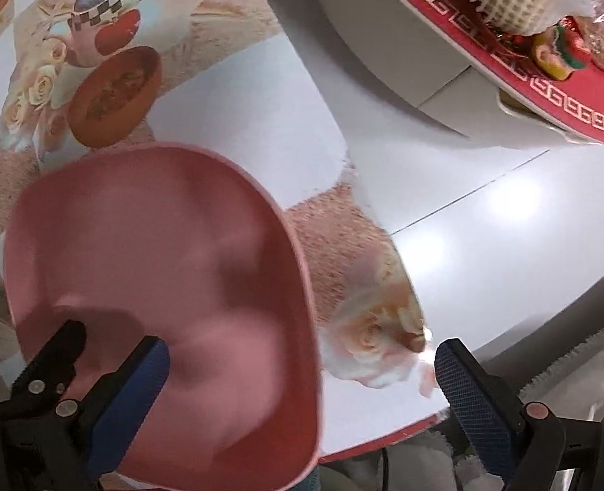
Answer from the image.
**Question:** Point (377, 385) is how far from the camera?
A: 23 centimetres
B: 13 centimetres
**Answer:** B

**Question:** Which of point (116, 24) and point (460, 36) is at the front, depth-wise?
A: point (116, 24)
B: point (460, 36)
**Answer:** A

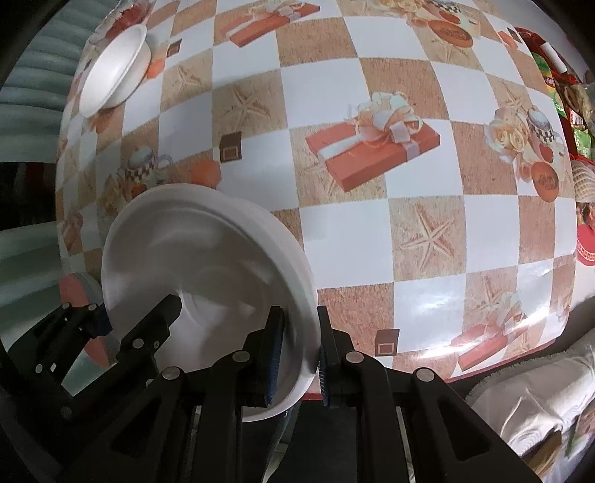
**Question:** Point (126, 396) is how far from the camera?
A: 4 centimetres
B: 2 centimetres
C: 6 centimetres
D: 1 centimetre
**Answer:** C

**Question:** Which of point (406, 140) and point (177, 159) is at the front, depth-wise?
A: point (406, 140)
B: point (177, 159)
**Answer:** A

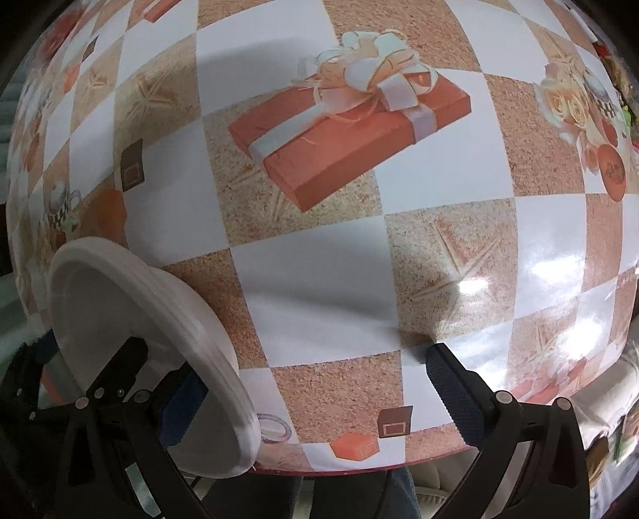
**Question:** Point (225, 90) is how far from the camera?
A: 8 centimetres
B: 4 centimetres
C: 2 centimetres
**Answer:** A

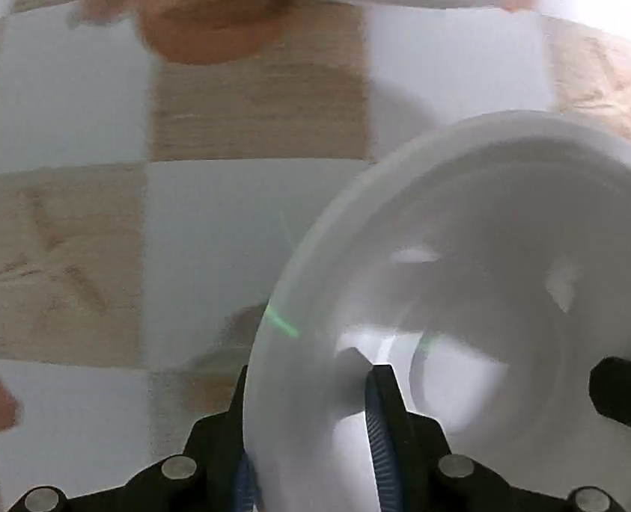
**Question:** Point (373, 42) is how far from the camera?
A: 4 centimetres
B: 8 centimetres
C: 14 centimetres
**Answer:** C

